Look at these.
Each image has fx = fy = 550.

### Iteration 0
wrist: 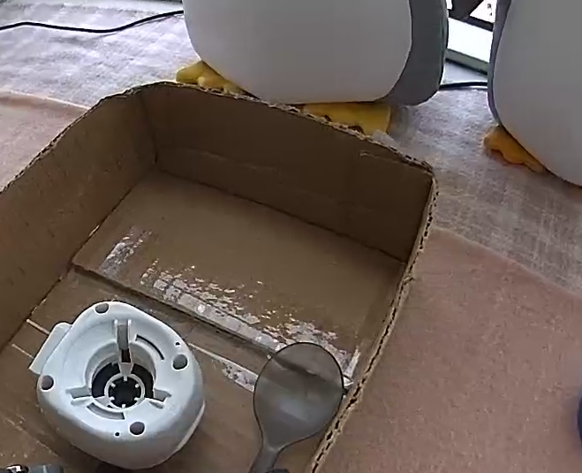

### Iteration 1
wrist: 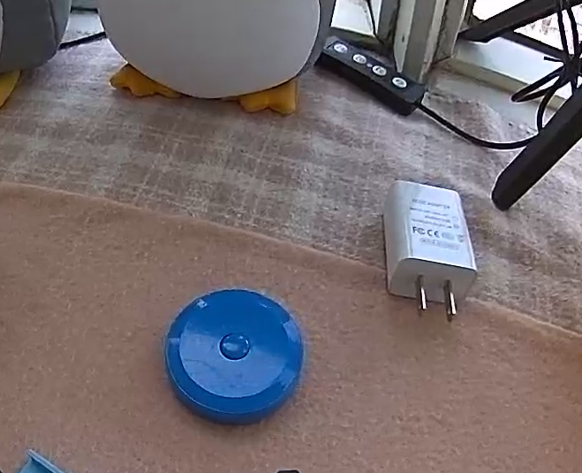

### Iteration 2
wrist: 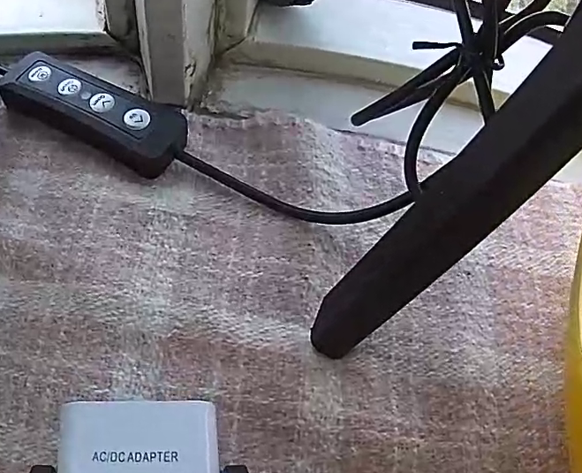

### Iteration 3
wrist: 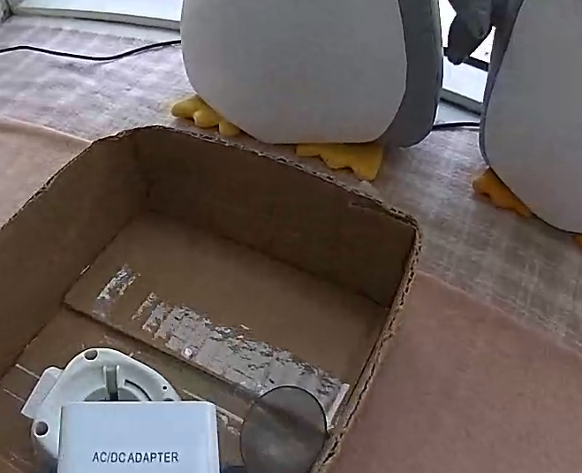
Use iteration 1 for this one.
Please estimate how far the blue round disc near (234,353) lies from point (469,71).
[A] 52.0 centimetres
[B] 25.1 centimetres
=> [B]
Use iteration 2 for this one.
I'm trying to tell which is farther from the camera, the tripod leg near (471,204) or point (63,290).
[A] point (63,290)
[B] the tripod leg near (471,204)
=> [A]
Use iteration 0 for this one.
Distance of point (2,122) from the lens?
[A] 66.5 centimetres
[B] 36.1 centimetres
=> [B]
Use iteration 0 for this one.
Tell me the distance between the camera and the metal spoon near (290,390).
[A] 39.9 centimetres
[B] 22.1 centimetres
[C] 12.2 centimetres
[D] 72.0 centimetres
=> [B]
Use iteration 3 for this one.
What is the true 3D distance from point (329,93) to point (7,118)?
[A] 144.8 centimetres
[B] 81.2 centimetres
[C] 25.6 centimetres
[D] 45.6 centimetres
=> [C]
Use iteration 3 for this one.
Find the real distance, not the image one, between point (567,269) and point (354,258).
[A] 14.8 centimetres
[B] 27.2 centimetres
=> [A]
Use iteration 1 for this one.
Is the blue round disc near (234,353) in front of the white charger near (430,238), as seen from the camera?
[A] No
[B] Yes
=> [B]
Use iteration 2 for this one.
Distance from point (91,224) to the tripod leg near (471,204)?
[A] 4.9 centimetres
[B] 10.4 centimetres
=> [B]
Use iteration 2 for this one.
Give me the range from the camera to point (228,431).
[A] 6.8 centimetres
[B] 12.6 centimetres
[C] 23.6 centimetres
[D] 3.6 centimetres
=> [B]
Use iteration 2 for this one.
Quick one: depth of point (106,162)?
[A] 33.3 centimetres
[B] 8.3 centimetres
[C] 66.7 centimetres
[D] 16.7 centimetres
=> [D]
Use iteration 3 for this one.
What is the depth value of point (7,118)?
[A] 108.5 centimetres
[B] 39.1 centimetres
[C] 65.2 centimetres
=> [B]
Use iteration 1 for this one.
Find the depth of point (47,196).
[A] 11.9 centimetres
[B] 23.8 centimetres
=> [B]
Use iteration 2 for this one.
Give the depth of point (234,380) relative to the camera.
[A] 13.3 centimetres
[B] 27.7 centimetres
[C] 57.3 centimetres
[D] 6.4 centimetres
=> [A]
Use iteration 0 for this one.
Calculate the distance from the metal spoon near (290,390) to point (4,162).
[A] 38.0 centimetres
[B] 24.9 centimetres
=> [B]
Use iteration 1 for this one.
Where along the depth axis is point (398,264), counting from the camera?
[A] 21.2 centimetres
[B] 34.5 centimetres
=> [A]
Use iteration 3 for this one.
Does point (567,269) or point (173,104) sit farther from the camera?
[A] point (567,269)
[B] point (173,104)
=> [B]
